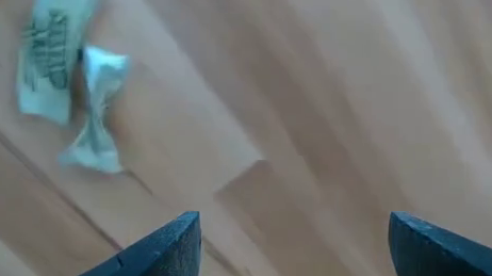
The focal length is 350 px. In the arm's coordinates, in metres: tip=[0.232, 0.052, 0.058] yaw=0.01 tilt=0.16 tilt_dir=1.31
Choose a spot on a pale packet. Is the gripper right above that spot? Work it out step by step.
Pale packet: at (64, 9)
Spot straight below the gripper: (281, 173)
Gap right in the picture ≈ -0.098 m
Gap up in the picture ≈ 0.077 m
Picture right, in the arm's axes = (cos(yaw), sin(yaw)) = (cos(0.01), sin(0.01)) = (1.000, 0.010)
Picture up, in the arm's axes = (-sin(yaw), cos(yaw)) = (-0.010, 1.000)
Move = gap right · picture right + gap up · picture up = -0.098 · (1.000, 0.010) + 0.077 · (-0.010, 1.000) = (-0.099, 0.076) m
Goal = tip + move = (0.232, 0.052) + (-0.099, 0.076) = (0.133, 0.128) m
Length of the move = √((-0.099)² + 0.076²) = 0.125 m
Lined up (within 0.02 m)? 0.125 ≥ 0.02, so no
